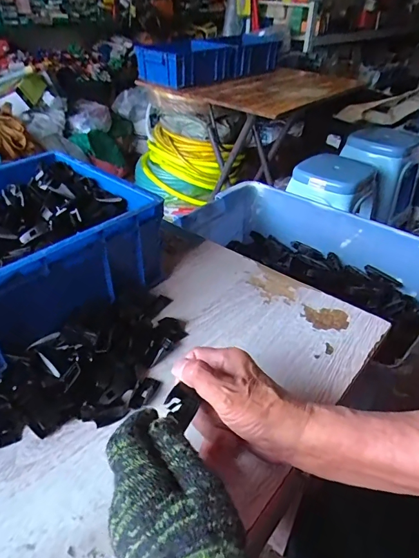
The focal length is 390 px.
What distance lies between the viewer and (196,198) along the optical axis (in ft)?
6.790

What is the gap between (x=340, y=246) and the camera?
873mm

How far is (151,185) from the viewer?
6.581 ft

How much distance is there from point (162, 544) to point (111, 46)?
2886mm

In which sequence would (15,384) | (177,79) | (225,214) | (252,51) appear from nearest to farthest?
(15,384), (225,214), (177,79), (252,51)

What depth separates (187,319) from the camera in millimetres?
501

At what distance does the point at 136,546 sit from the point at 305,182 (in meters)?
1.536

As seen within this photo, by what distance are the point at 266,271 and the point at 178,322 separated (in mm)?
169

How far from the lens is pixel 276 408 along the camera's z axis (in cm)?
31.3

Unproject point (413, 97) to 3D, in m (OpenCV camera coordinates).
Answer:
(1.015, -0.903, 1.928)

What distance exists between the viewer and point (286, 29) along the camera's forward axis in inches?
82.63

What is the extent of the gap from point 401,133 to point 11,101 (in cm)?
197.2

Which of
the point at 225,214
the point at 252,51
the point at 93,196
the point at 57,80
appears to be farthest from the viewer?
the point at 57,80

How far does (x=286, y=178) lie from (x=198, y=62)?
868 millimetres

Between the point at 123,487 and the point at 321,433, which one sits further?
the point at 321,433

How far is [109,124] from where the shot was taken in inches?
94.01

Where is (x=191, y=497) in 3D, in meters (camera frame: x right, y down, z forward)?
(-0.012, 0.141, 0.250)

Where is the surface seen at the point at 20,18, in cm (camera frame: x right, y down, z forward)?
(-103.5, -143.1, 212.6)

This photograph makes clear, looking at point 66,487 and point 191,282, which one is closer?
point 66,487

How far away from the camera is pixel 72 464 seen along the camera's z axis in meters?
0.354

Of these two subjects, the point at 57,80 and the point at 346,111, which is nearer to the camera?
the point at 346,111

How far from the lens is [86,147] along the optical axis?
87.42 inches

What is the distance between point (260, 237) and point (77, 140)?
162.2 centimetres
